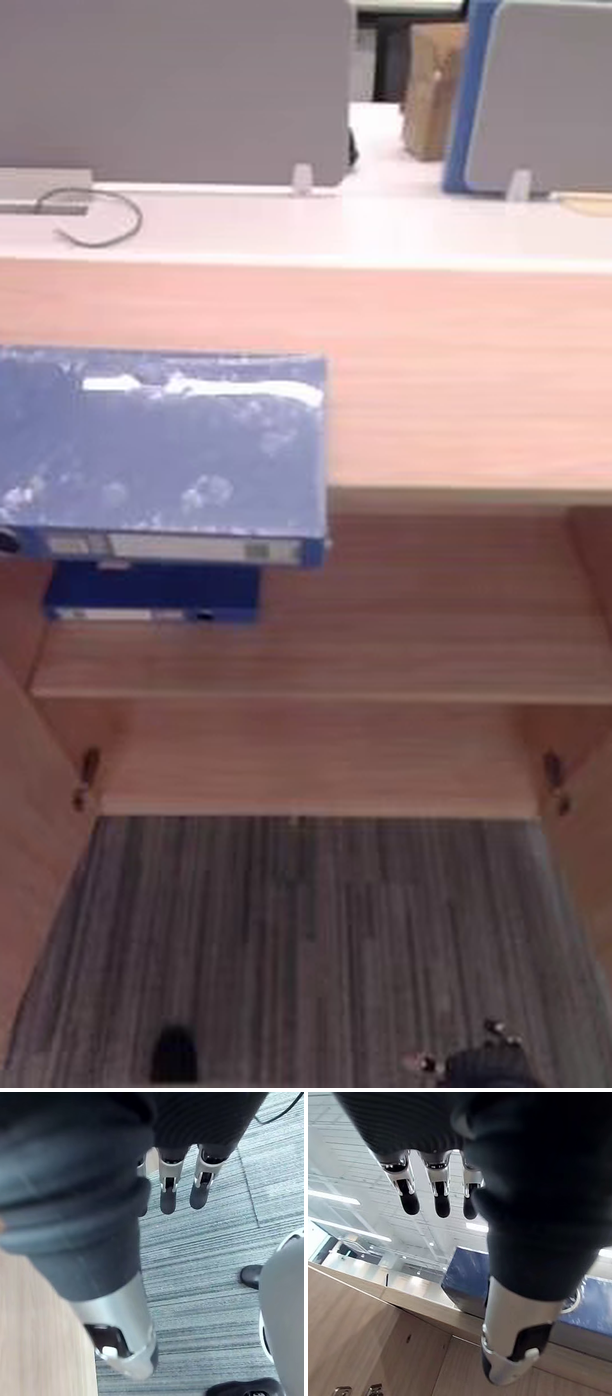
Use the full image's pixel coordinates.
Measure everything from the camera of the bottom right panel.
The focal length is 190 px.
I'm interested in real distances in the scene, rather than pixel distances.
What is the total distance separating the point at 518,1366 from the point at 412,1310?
0.164m

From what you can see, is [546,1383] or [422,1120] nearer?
[422,1120]

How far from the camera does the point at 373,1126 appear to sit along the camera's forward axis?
0.065 metres

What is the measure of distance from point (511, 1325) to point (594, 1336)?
120 mm

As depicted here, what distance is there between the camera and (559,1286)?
6.0 centimetres

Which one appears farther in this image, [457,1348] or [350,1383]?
[457,1348]

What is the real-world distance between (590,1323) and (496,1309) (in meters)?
0.115

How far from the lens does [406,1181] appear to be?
0.159m

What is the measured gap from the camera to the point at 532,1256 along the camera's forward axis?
5.4cm

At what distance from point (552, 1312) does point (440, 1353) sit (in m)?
0.368

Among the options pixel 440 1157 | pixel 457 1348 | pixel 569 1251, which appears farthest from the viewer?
pixel 457 1348

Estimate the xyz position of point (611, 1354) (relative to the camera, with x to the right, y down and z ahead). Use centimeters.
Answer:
(13.7, 10.0, 16.7)

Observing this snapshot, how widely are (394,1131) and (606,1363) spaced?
0.259 meters

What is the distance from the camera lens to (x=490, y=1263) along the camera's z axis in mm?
69

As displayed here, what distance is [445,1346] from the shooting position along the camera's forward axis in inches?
16.18

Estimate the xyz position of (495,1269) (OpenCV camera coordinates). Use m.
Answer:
(0.012, 0.009, 0.067)

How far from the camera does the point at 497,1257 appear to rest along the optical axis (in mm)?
60

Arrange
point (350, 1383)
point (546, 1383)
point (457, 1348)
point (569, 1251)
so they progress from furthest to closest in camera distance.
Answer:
1. point (457, 1348)
2. point (546, 1383)
3. point (350, 1383)
4. point (569, 1251)

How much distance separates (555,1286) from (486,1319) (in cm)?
3.9

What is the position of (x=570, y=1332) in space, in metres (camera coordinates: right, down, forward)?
(0.093, 0.075, 0.159)

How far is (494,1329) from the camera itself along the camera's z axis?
83 mm

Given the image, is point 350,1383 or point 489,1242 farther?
point 350,1383

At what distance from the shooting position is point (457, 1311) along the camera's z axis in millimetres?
226
